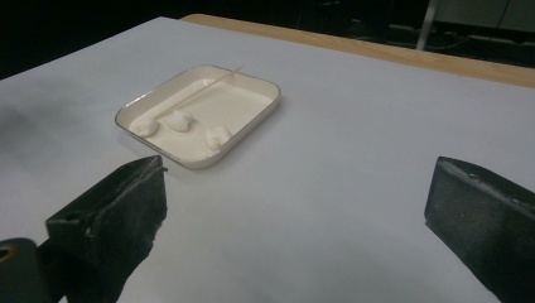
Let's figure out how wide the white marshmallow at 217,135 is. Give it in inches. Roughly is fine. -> 1 inch
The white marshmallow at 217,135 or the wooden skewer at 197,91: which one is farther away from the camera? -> the wooden skewer
